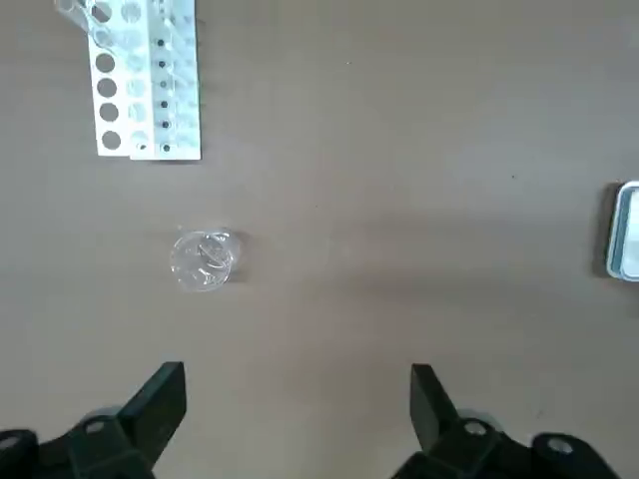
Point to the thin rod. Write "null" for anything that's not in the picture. null
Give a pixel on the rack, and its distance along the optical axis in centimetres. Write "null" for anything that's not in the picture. (144, 80), 45.9 cm
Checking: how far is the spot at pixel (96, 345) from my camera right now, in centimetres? 60.3
